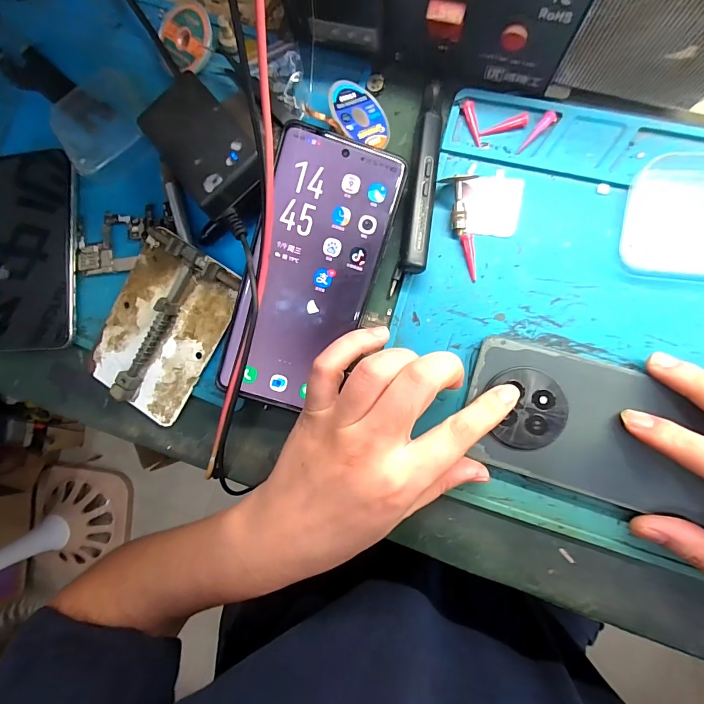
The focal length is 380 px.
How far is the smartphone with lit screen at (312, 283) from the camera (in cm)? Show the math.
Edge pixels: (347, 141), (276, 405)
True size across the line of sight ≈ 16.6 cm
Size in the image = √((347 − 276)² + (405 − 141)²) = 273 px
Distance from the camera = focal length × true size / size in the image = 380 × 16.6 / 273 = 23.1 cm
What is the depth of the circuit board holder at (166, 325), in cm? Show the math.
Edge pixels: (196, 247), (120, 401)
True size across the line of sight ≈ 11.5 cm
Size in the image = √((196 − 120)² + (401 − 247)²) = 172 px
Distance from the camera = focal length × true size / size in the image = 380 × 11.5 / 172 = 25.4 cm
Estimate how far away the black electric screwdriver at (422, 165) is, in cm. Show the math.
Edge pixels: (435, 81), (411, 274)
True size across the line of sight ≈ 12.0 cm
Size in the image = √((435 − 411)² + (274 − 81)²) = 194 px
Distance from the camera = focal length × true size / size in the image = 380 × 12.0 / 194 = 23.5 cm
